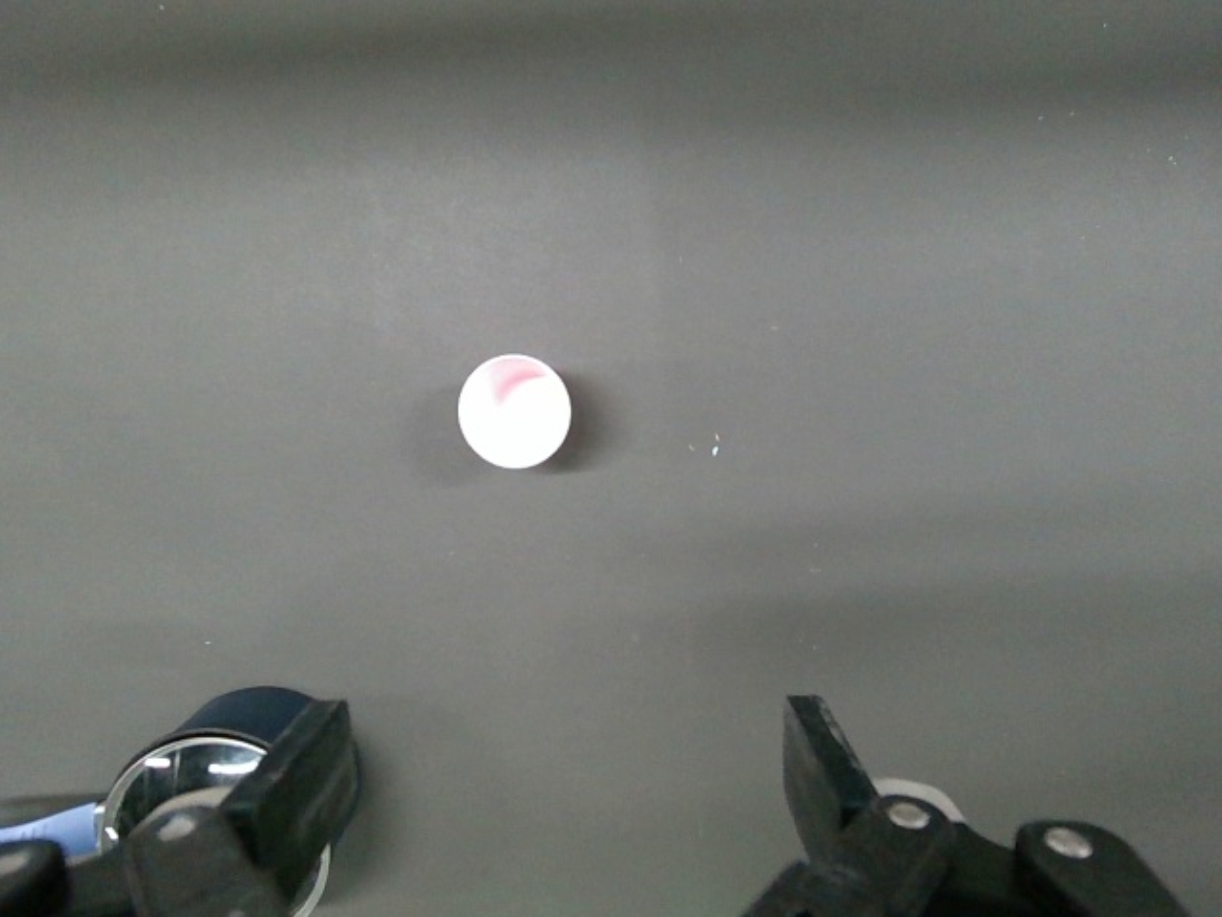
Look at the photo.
- Give a pixel on the dark blue pot, and its distance along the optical axis in millimeters.
= (210,749), 553 mm
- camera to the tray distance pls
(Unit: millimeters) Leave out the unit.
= No tray visible
- Locate a pink cup and estimate the distance from the camera (millimeters).
= (514,413), 518 mm
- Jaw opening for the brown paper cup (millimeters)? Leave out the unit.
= Not found
